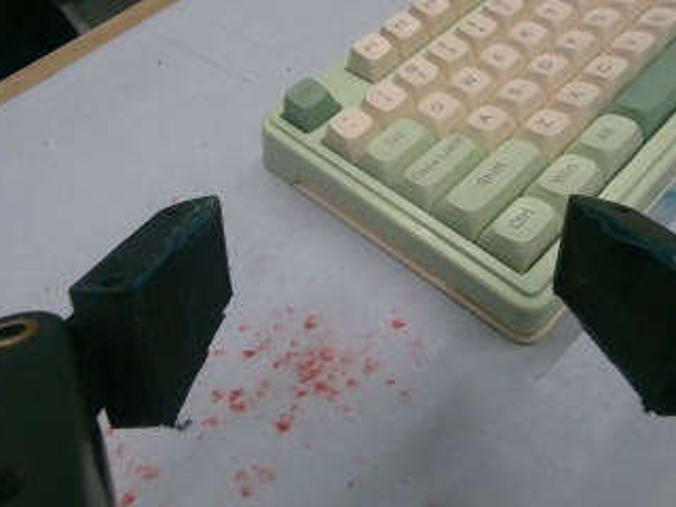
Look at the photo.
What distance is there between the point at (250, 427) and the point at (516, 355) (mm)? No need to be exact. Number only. 89
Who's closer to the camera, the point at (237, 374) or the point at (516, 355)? point at (516, 355)
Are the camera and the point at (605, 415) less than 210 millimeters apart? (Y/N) Y
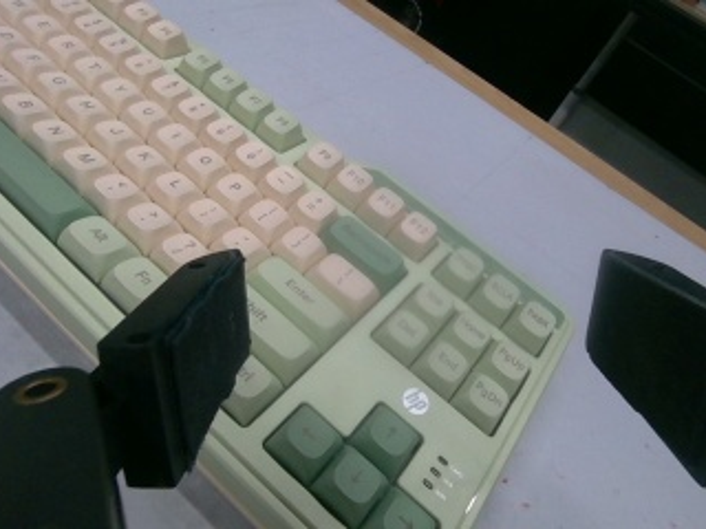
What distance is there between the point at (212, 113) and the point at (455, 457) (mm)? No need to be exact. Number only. 181
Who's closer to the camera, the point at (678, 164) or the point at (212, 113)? point at (212, 113)
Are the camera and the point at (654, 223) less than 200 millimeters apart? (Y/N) N
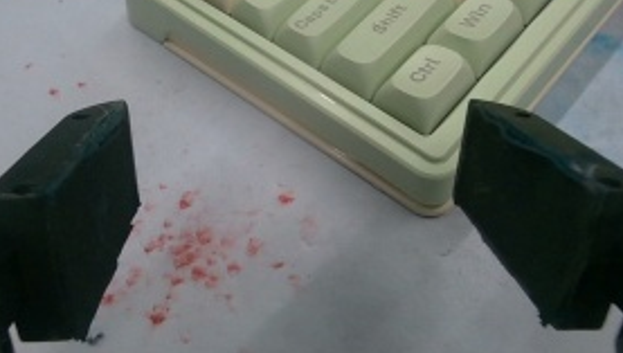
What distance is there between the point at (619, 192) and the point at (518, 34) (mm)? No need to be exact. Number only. 79
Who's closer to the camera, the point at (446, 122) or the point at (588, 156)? point at (588, 156)
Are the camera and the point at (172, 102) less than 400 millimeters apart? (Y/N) Y
